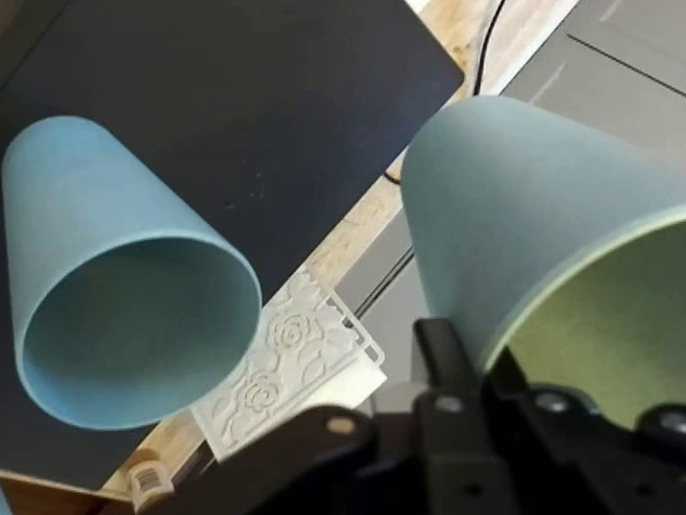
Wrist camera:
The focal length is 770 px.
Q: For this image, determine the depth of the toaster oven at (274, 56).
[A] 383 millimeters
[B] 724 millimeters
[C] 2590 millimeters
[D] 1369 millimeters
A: A
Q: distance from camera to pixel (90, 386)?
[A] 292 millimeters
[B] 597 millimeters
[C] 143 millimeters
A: A
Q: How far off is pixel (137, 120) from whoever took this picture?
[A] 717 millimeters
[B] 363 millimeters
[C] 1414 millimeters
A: B
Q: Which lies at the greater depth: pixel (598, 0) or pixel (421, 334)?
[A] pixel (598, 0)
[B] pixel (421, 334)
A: A
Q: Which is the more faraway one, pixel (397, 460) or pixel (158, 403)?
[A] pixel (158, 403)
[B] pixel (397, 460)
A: A
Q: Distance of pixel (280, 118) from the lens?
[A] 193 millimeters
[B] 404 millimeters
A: B
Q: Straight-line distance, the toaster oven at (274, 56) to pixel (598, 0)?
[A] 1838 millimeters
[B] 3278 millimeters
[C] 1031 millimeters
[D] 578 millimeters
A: A
